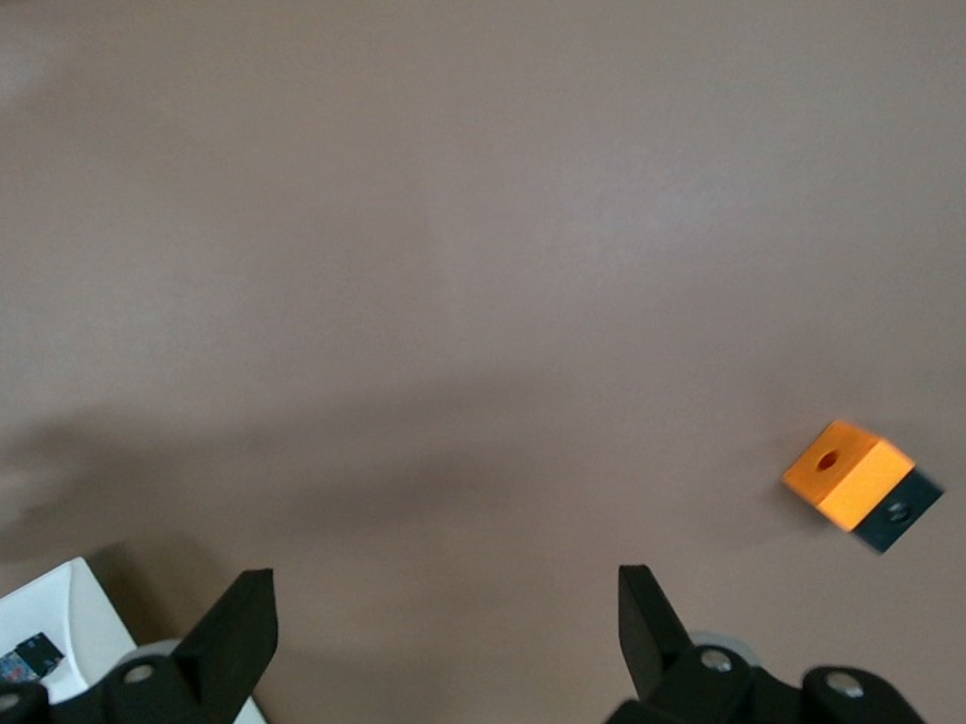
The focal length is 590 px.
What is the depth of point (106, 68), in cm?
53.7
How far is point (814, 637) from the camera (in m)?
0.548
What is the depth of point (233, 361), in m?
0.566
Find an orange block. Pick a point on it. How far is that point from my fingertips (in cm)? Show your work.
Where the fingertips would meet: at (448, 576), depth ≈ 16.4 cm
Orange block: at (850, 468), depth ≈ 45.2 cm
Forward = object depth − fingertip depth = 45.2 − 16.4 = 28.8 cm
Right of the fingertips ≈ 29.5 cm
Down from the fingertips ≈ 2.1 cm
Straight-line distance = √(forward² + right² + down²) = √(28.8² + 29.5² + 2.1²) = 41.3 cm
